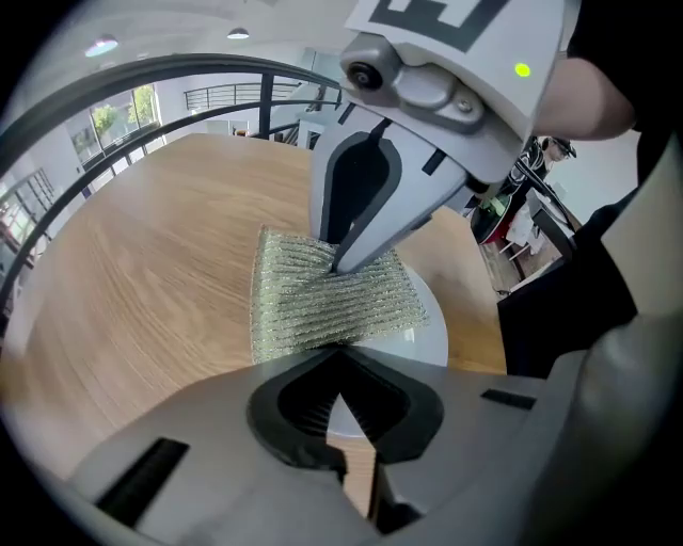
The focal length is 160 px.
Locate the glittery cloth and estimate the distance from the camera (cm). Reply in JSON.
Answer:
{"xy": [319, 299], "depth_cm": 10.5}

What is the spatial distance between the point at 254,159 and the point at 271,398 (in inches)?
13.55

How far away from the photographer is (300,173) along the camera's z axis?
242 millimetres

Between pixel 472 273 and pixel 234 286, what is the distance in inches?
12.38

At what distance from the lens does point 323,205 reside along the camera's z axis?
111mm

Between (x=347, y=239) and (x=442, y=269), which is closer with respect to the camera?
(x=347, y=239)

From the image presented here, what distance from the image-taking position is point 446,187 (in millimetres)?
62

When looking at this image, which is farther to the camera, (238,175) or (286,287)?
(238,175)

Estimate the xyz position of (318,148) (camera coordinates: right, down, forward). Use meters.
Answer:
(-0.016, -0.089, 0.099)

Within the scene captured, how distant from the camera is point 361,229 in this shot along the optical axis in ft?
0.319

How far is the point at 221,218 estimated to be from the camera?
154 mm

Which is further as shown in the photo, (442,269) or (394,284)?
(442,269)

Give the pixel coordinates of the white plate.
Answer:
(427, 342)

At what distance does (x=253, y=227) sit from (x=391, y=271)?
148 millimetres

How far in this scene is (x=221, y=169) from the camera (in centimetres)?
20.5

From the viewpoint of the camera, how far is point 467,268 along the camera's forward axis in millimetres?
218

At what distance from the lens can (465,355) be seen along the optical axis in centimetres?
14.1

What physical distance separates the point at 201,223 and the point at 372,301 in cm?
19.8

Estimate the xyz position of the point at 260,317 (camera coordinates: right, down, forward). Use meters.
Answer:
(-0.048, 0.028, 0.090)
